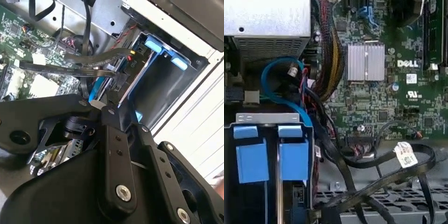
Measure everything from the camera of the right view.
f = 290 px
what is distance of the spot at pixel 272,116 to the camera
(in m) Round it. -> Estimated at 0.20 metres.
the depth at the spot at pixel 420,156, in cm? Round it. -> Depth: 38 centimetres.
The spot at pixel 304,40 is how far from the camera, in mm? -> 202 millimetres or so.
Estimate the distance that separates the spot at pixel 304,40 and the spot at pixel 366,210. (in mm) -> My estimate is 174 millimetres.
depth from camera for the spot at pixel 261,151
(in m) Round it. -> The spot at pixel 261,151 sits about 0.20 metres away.
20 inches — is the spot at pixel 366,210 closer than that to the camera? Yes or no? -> yes
